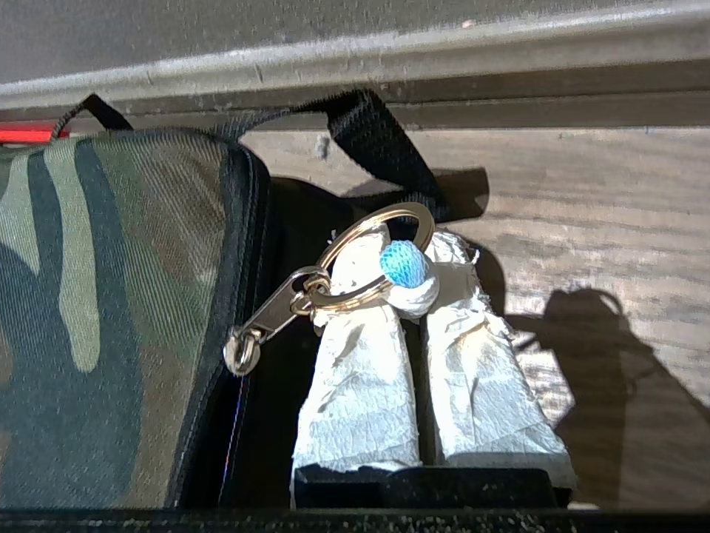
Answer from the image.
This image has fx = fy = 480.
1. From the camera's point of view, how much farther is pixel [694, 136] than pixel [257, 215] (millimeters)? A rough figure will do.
81
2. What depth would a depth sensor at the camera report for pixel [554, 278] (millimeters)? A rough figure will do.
245
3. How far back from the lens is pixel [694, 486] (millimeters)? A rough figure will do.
202
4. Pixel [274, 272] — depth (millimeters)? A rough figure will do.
142
